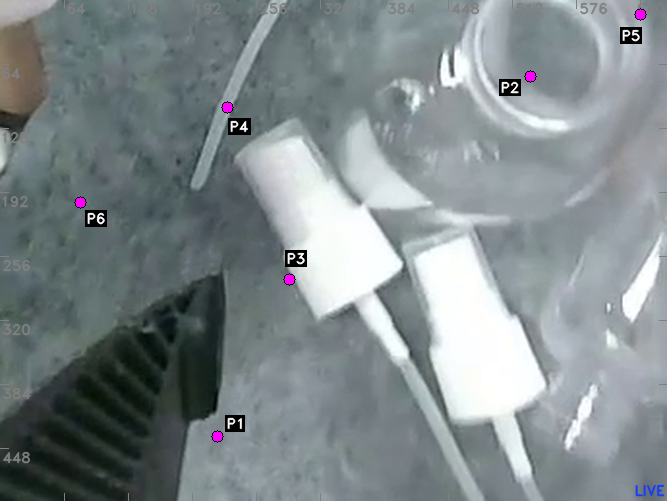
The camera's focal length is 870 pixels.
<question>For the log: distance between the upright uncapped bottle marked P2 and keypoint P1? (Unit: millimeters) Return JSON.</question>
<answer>{"value_mm": 111}</answer>
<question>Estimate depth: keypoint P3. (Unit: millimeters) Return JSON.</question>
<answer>{"value_mm": 206}</answer>
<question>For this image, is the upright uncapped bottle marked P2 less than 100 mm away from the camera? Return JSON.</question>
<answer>{"value": false}</answer>
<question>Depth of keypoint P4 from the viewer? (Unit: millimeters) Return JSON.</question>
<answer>{"value_mm": 203}</answer>
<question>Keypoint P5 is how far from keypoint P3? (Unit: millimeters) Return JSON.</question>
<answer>{"value_mm": 105}</answer>
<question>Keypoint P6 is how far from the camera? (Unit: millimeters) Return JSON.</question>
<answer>{"value_mm": 201}</answer>
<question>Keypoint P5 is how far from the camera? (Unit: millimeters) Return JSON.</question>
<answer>{"value_mm": 207}</answer>
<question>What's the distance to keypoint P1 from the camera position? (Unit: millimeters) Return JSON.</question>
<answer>{"value_mm": 207}</answer>
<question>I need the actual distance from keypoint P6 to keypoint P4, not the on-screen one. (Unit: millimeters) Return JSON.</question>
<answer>{"value_mm": 41}</answer>
